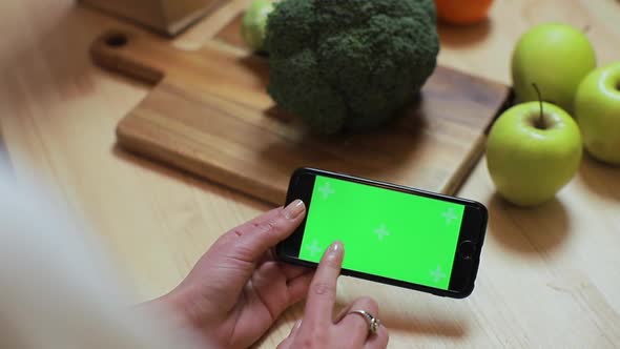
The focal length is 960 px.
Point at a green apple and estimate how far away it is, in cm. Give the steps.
Position in the image: (533, 152)
Endpoints: (512, 202), (553, 104)
Apparent size = sqrt((553 - 512)^2 + (202 - 104)^2) = 106 px
True size ≈ 8.1 cm
Depth = focal length * true size / apparent size = 960 * 8.1 / 106 = 73.4 cm
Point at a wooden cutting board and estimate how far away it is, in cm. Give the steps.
Position in the image: (268, 140)
Endpoints: (95, 61), (482, 149)
Apparent size = sqrt((482 - 95)^2 + (149 - 61)^2) = 397 px
True size ≈ 34.2 cm
Depth = focal length * true size / apparent size = 960 * 34.2 / 397 = 82.7 cm
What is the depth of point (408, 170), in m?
0.781
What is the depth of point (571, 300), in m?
0.704
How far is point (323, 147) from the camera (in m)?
0.806
